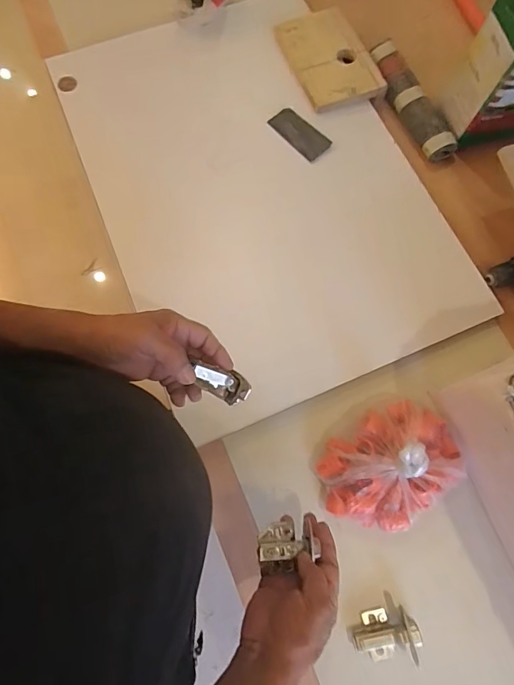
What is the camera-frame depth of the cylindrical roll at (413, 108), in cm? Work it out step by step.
Opposite edges: (376, 45), (447, 158)
Actual size across the view: about 24.1 cm
Size in the image = sqrt((447 - 376)^2 + (158 - 45)^2) = 133 px
Focal length: about 410 px
Depth = focal length * actual size / size in the image = 410 * 24.1 / 133 = 74.3 cm
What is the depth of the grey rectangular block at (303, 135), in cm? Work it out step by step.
Opposite edges: (277, 113), (323, 155)
Actual size across the view: about 10.8 cm
Size in the image = sqrt((323 - 277)^2 + (155 - 113)^2) = 62 px
Depth = focal length * actual size / size in the image = 410 * 10.8 / 62 = 71.4 cm
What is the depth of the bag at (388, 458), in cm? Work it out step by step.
Opposite edges: (326, 511), (446, 424)
Actual size across the view: about 19.2 cm
Size in the image = sqrt((446 - 326)^2 + (511 - 424)^2) = 148 px
Depth = focal length * actual size / size in the image = 410 * 19.2 / 148 = 53.2 cm
